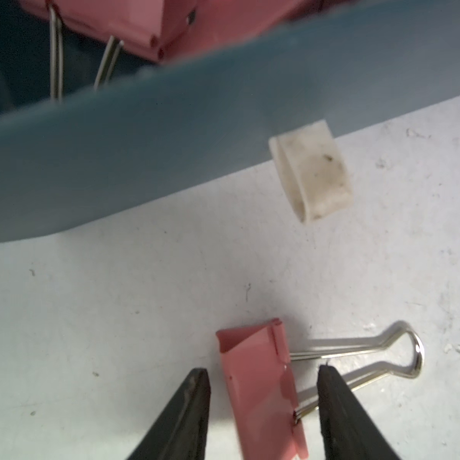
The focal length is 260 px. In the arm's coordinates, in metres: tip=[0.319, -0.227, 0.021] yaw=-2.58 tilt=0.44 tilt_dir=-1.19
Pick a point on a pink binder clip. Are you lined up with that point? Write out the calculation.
Pink binder clip: at (257, 398)
Going straight down, the gripper lands at: (255, 377)
Error right in the picture ≈ 0.001 m
Error up in the picture ≈ -0.006 m
Picture right, in the arm's axes = (cos(yaw), sin(yaw)) = (cos(-2.58), sin(-2.58)) = (-0.846, -0.533)
Picture up, in the arm's axes = (-sin(yaw), cos(yaw)) = (0.533, -0.846)
Move = error right × picture right + error up × picture up = 0.001 × (-0.846, -0.533) + (-0.006) × (0.533, -0.846) = (-0.004, 0.005) m
New position = tip + move = (0.319, -0.227) + (-0.004, 0.005) = (0.315, -0.222) m
Length of the move = √((-0.004)² + 0.005²) = 0.006 m
Lined up (within 0.02 m)? 0.006 < 0.02, so yes
